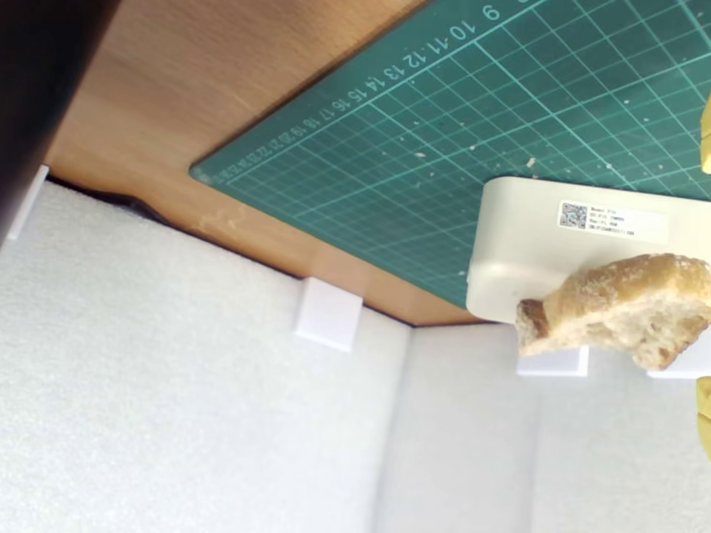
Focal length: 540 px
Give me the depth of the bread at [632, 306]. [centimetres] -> 25.7
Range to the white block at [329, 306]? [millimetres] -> 618
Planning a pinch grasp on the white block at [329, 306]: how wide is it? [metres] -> 0.072
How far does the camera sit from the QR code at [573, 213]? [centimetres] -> 31.1
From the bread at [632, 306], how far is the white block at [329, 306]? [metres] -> 0.409
